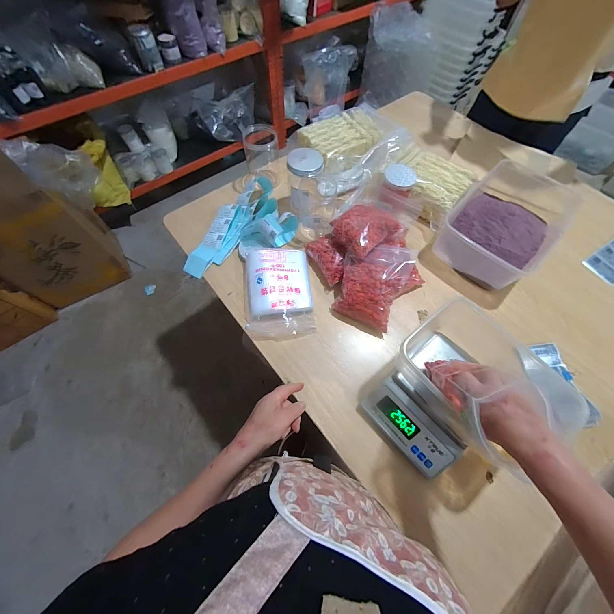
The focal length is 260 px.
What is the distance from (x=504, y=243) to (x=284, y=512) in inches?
31.70

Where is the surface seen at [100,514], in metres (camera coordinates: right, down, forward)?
(-0.893, 0.895, 1.134)

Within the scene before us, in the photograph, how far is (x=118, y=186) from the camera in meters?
1.473

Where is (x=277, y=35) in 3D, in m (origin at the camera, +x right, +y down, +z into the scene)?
(-0.160, -1.453, 1.403)

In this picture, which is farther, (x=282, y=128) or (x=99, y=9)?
(x=282, y=128)

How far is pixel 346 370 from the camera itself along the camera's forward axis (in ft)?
2.027

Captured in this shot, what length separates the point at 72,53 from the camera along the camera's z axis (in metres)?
1.013

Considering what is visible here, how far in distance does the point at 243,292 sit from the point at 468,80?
220.3 cm

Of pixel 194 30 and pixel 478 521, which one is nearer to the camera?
pixel 478 521

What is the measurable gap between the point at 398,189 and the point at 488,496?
70.1 cm

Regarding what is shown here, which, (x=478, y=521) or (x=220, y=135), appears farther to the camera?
(x=220, y=135)

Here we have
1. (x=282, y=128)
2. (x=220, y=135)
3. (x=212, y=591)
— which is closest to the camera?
(x=212, y=591)

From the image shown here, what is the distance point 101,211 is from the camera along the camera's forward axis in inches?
54.92

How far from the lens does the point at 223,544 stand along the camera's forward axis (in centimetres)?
19.8

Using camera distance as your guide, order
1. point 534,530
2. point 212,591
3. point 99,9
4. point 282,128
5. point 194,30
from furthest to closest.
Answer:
point 282,128, point 194,30, point 99,9, point 534,530, point 212,591

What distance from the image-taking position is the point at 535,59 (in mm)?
724

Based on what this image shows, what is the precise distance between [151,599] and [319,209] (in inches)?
32.24

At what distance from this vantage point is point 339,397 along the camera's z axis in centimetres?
59.4

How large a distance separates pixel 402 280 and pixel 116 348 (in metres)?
1.436

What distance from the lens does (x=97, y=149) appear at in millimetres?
1230

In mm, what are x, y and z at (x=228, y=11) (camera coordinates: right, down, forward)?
(-379, -1423, 1265)

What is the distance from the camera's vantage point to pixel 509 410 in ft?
1.114

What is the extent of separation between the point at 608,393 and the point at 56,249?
1930 mm
